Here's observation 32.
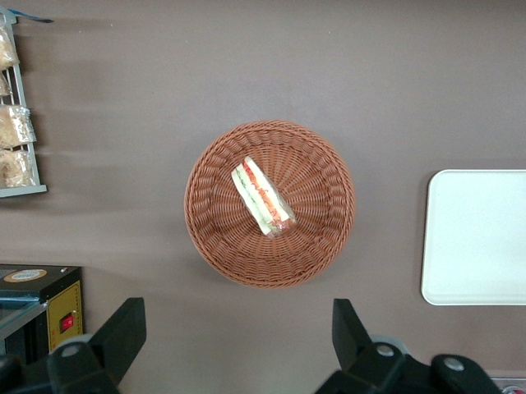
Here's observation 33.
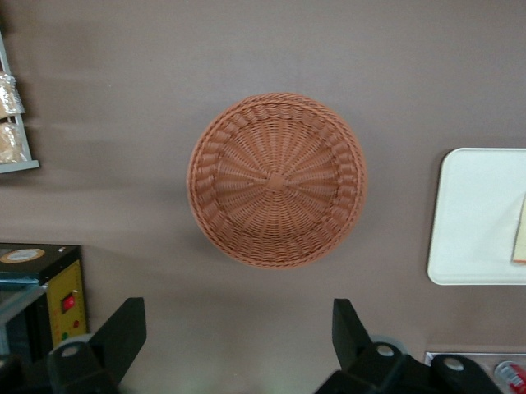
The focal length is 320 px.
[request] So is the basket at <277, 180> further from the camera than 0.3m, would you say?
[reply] yes
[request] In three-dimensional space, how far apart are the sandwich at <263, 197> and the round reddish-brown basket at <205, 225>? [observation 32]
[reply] 0.143m or so.
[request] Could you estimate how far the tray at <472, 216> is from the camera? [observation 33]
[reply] Roughly 0.595m from the viewpoint.
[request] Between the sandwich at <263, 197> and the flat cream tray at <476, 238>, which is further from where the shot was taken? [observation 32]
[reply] The flat cream tray lies farther out.
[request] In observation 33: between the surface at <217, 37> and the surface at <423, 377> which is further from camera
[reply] The surface at <217, 37>, by depth.
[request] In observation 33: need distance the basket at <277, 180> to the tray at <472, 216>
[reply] Roughly 0.375m.
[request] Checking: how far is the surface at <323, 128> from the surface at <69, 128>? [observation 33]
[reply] Straight line: 0.438m.
